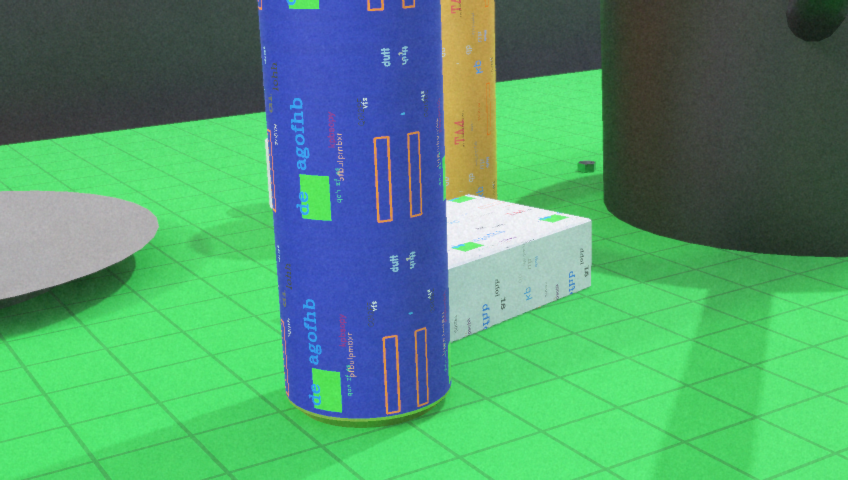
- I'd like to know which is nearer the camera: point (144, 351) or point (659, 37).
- point (144, 351)
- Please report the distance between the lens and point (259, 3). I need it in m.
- 0.331 meters
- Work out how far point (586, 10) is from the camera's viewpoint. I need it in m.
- 1.190 meters
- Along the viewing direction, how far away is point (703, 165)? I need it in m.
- 0.513 meters
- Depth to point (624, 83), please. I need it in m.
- 0.545 meters
